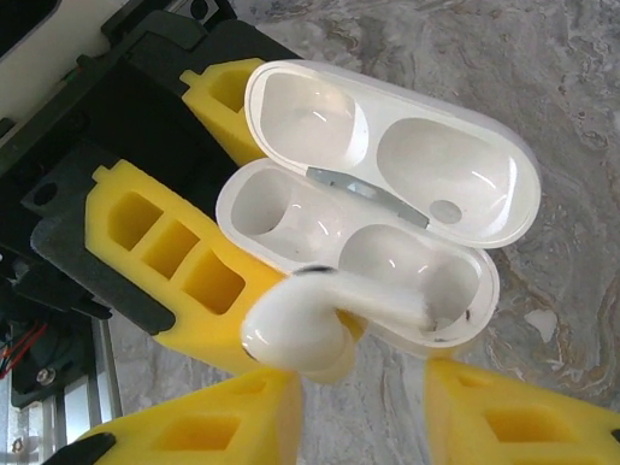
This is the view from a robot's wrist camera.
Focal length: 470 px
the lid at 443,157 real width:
0.02 meters
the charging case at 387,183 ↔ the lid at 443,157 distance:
0.01 meters
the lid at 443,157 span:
0.06 meters
